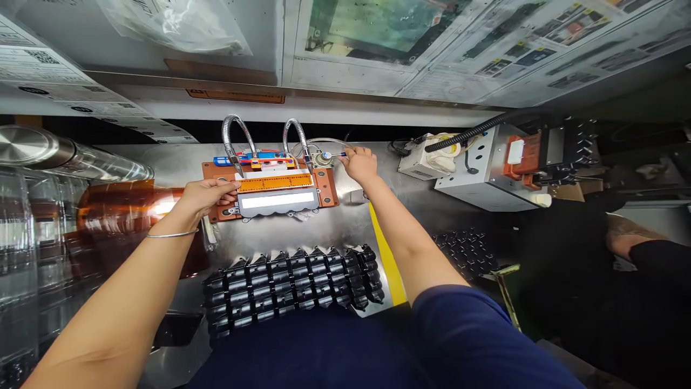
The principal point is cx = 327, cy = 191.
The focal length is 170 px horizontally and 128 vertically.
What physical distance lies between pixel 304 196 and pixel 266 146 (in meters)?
0.269

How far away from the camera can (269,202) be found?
36.7 centimetres

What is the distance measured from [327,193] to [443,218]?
1.825 ft

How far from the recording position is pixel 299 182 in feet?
1.326

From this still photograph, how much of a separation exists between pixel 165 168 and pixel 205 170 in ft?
0.366

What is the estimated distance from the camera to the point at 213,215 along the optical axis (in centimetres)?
41.6

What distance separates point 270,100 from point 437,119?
0.525 meters

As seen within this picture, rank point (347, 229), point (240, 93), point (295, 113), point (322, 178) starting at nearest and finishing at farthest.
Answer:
1. point (240, 93)
2. point (295, 113)
3. point (322, 178)
4. point (347, 229)

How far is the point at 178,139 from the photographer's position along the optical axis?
46.8 centimetres

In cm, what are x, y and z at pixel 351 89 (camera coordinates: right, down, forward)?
(4.1, -23.0, 28.8)

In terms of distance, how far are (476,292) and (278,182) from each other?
39.4 centimetres

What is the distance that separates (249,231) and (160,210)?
0.198m

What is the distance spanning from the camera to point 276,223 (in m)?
0.529

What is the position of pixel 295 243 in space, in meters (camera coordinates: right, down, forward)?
(-0.094, 0.205, 0.507)

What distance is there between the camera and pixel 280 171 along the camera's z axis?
0.406 meters

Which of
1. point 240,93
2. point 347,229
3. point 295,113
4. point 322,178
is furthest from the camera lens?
point 347,229

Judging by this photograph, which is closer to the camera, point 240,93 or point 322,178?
point 240,93

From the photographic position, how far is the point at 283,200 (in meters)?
0.375

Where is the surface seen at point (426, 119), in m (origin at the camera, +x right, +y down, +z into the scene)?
(0.310, -0.300, 0.530)

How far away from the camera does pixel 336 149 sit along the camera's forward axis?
1.842ft

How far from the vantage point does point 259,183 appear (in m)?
0.377
